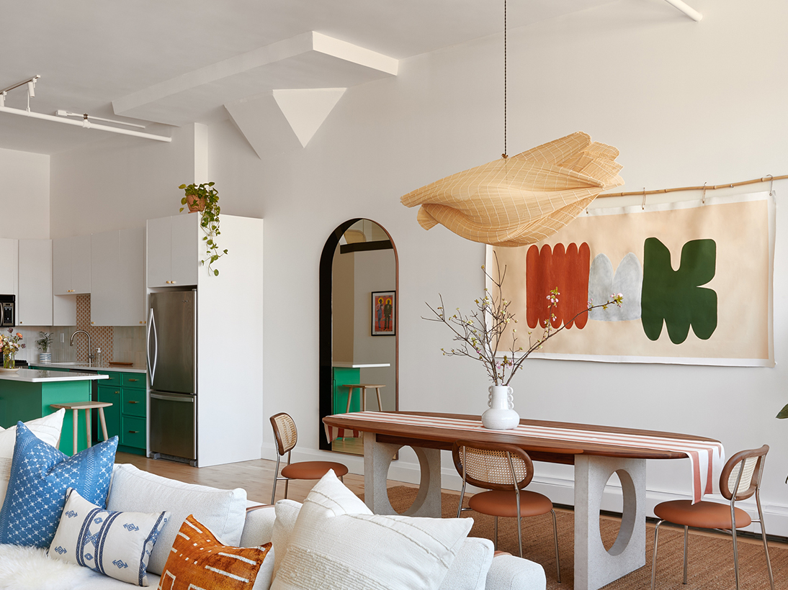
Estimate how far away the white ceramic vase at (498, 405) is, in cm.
454.7
